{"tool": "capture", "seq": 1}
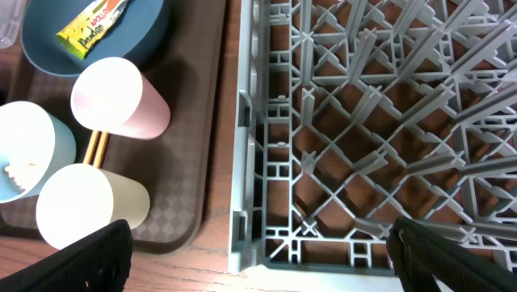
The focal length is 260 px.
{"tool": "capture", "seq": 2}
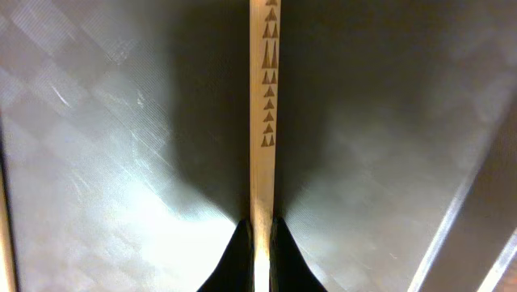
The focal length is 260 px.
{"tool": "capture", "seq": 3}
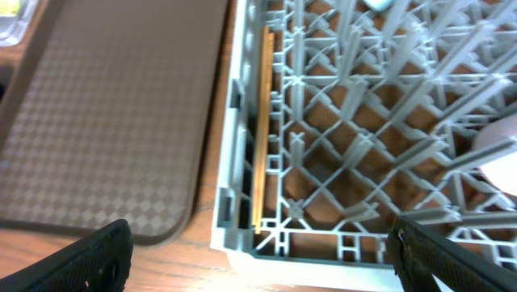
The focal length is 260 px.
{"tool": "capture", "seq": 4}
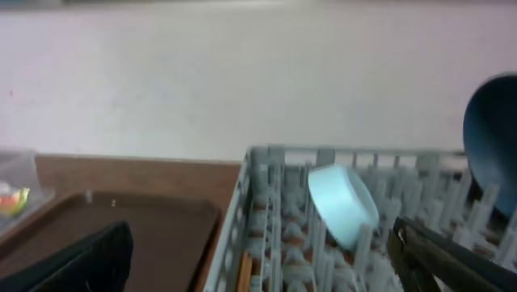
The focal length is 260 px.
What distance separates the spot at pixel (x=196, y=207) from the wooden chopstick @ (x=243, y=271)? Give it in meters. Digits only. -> 0.186
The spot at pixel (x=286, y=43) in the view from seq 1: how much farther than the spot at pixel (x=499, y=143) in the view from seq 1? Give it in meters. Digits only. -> 0.076
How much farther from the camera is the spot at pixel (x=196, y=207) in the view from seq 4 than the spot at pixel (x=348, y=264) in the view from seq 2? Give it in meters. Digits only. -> 0.371
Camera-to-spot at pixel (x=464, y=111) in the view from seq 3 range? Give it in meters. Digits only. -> 0.253
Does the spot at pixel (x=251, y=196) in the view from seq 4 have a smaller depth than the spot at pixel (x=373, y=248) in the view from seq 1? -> No
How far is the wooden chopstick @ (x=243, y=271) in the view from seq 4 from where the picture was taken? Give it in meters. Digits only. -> 0.326
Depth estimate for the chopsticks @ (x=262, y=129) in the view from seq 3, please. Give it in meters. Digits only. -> 0.297
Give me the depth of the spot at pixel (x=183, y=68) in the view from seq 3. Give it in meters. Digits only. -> 0.359
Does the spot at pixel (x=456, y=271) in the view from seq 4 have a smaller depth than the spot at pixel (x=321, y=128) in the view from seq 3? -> Yes
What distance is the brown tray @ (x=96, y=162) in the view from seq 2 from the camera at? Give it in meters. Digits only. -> 0.089
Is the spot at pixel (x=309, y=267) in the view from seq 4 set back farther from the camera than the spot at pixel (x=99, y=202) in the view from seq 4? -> No
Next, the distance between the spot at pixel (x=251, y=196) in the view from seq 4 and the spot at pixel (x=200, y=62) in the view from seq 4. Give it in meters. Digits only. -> 0.321
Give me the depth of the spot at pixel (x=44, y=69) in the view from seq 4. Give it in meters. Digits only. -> 0.638
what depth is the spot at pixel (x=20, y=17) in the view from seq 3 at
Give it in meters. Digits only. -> 0.428
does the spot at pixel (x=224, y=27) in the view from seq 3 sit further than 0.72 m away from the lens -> No
